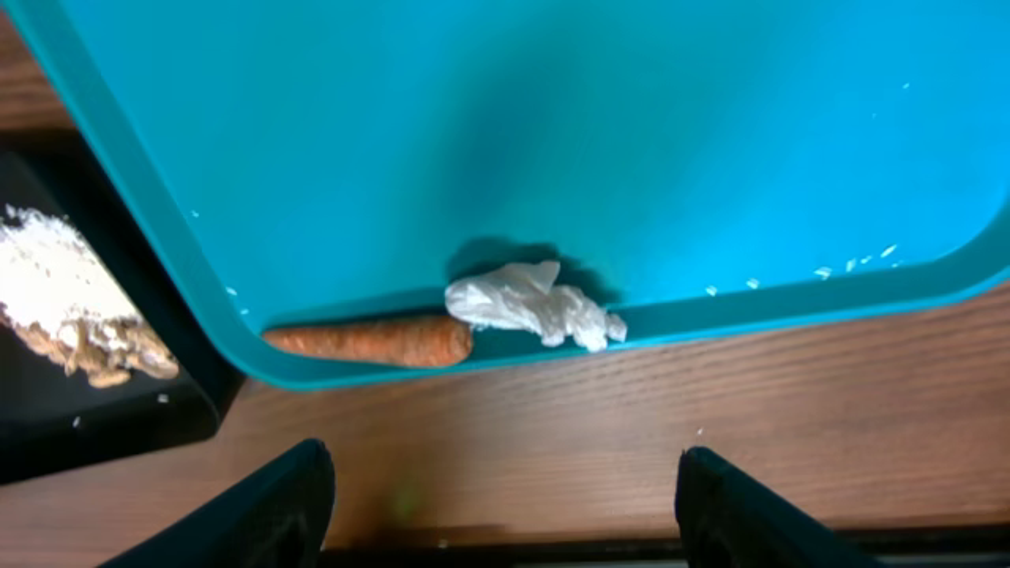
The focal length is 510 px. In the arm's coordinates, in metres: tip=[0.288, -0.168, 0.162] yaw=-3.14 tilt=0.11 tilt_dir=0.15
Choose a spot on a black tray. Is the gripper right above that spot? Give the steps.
Black tray: at (74, 425)
Where the gripper would land: (545, 196)
Gap right in the image ≈ -0.329 m
Gap up in the image ≈ -0.186 m
Image right, in the arm's axes = (cos(yaw), sin(yaw)) = (cos(-3.14), sin(-3.14)) = (-1.000, -0.002)
Image up, in the arm's axes = (-sin(yaw), cos(yaw)) = (0.002, -1.000)
Move = gap right × image right + gap up × image up = -0.329 × (-1.000, -0.002) + (-0.186) × (0.002, -1.000) = (0.329, 0.187) m
New position = tip + move = (0.288, -0.168) + (0.329, 0.187) = (0.617, 0.019) m
Distance to move = √(0.329² + 0.187²) = 0.378 m
Lined up (within 0.02 m)? 0.378 ≥ 0.02, so no
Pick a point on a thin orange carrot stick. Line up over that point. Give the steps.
Thin orange carrot stick: at (426, 340)
Where the gripper would land: (545, 196)
Gap right in the image ≈ -0.056 m
Gap up in the image ≈ -0.070 m
Image right, in the arm's axes = (cos(yaw), sin(yaw)) = (cos(-3.14), sin(-3.14)) = (-1.000, -0.002)
Image up, in the arm's axes = (-sin(yaw), cos(yaw)) = (0.002, -1.000)
Move = gap right × image right + gap up × image up = -0.056 × (-1.000, -0.002) + (-0.070) × (0.002, -1.000) = (0.056, 0.070) m
New position = tip + move = (0.288, -0.168) + (0.056, 0.070) = (0.344, -0.098) m
Distance to move = √(0.056² + 0.070²) = 0.090 m
Lined up before the move (within 0.02 m)? 0.090 ≥ 0.02, so no
